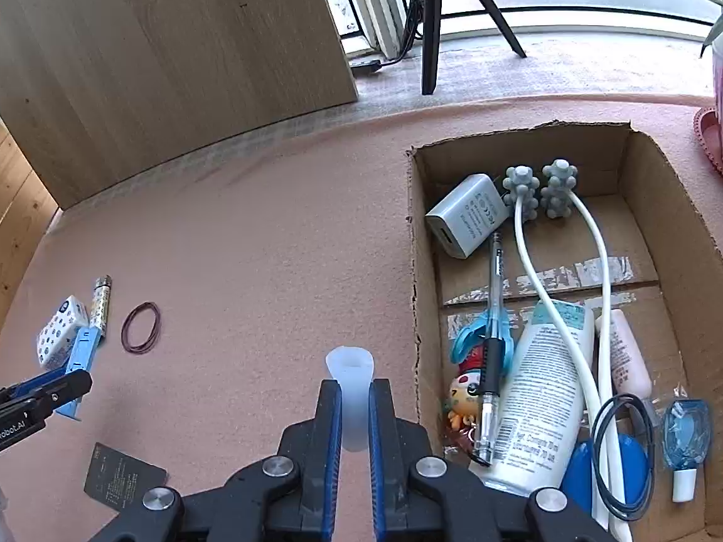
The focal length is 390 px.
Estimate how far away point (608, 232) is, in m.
0.226
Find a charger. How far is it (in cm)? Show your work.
Position in the image: (465, 223)
Endpoints: (448, 193), (488, 238)
Apparent span = √((488 - 448)² + (238 - 193)²) = 60 px
Physical span ≈ 3.8 cm
Depth = focal length × physical span / apparent span = 390 × 3.8 / 60 = 24.7 cm
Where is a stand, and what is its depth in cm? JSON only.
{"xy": [78, 358], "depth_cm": 25.1}
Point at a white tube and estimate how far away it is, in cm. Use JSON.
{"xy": [540, 389], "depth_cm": 16.9}
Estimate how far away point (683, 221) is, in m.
0.165
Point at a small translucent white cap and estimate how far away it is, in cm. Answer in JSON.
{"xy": [348, 367], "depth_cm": 12.9}
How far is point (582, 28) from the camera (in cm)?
37.9
